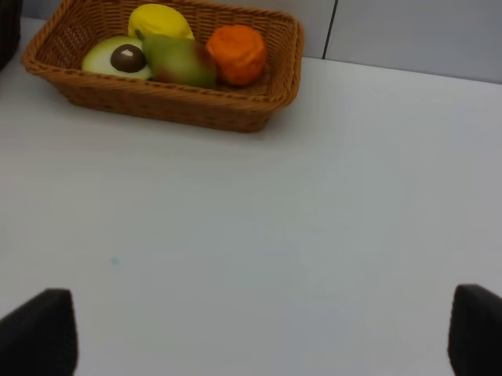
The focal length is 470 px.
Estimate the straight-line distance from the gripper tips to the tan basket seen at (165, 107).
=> around 43.1 cm
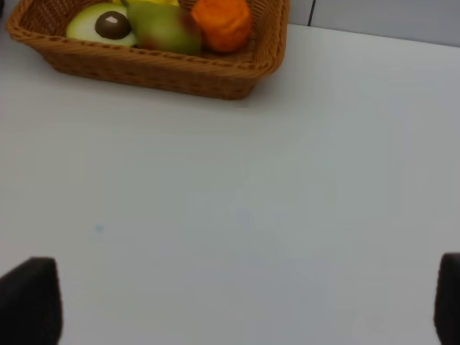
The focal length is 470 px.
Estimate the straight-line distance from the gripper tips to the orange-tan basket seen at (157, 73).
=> around 42.3 cm
